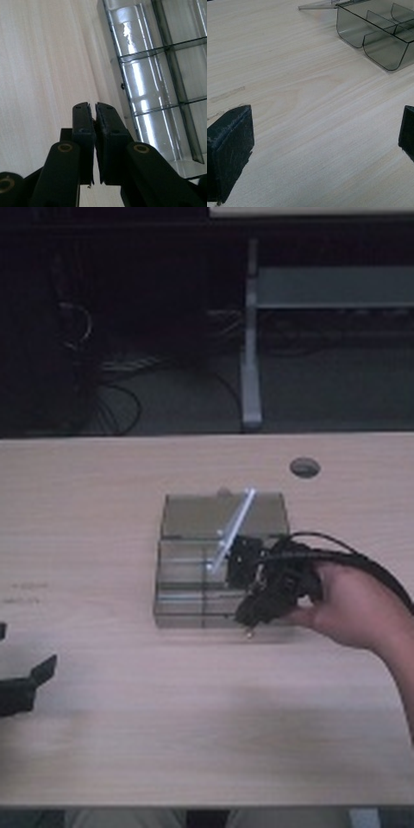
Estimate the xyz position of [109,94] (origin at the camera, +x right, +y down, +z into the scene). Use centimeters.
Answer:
(0.6, -1.0, 21.0)

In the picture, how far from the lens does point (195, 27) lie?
22.6cm

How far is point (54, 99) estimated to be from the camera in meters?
0.20

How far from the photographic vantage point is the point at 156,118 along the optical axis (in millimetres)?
216

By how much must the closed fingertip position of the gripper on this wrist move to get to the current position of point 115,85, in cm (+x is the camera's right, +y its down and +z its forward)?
(2.2, -2.6, 9.9)

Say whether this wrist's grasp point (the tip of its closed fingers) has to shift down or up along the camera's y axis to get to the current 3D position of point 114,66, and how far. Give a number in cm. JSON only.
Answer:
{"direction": "up", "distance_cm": 4.8}

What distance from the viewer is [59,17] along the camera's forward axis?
20.5cm

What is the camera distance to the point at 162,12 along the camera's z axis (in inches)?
8.68

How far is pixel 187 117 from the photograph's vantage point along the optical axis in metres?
0.21

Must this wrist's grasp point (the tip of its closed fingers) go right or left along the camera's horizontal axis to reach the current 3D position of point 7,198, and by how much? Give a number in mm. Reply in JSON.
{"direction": "left", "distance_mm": 16}

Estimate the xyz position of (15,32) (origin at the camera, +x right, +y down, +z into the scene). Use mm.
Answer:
(-98, -80, 197)

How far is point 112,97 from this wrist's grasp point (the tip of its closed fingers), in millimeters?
101

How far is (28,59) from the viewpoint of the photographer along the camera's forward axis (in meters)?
0.20

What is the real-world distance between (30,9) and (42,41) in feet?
0.13

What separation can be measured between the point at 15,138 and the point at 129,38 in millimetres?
167

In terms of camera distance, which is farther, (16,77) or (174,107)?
(174,107)

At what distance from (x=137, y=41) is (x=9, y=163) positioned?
0.643ft

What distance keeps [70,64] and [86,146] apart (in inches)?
5.76

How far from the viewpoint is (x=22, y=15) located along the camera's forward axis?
0.652 feet

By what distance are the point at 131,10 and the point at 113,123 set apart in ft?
0.58

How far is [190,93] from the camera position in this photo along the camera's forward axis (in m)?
0.22

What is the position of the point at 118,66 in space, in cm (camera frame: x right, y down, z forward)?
(1.5, -4.1, 21.0)

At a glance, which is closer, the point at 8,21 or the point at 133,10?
the point at 8,21

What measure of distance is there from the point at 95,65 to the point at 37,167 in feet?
0.42
